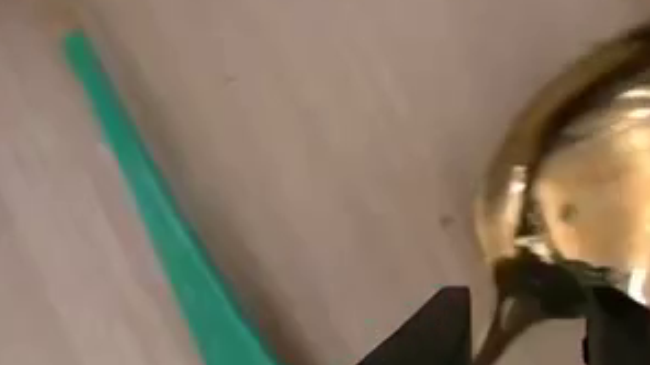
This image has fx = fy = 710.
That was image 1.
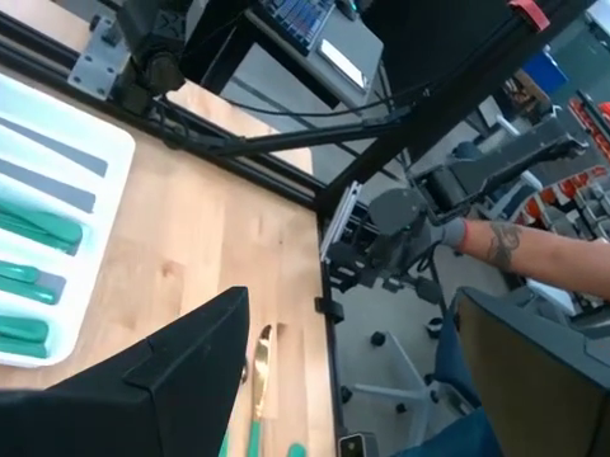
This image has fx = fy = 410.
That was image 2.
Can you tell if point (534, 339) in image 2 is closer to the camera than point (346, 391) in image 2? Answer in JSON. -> {"result": true}
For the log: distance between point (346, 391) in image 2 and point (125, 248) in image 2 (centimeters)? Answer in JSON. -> {"result_cm": 134.7}
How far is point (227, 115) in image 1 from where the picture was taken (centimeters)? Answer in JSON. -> {"result_cm": 15.1}
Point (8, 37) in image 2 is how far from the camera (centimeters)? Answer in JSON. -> {"result_cm": 53.9}
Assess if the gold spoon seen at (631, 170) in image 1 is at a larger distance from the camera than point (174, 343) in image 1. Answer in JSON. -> {"result": false}
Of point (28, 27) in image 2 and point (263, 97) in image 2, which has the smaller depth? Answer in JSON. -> {"result": "point (28, 27) in image 2"}
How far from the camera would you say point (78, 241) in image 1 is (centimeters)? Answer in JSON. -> {"result_cm": 16.6}
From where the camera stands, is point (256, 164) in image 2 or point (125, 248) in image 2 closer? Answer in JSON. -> {"result": "point (125, 248) in image 2"}
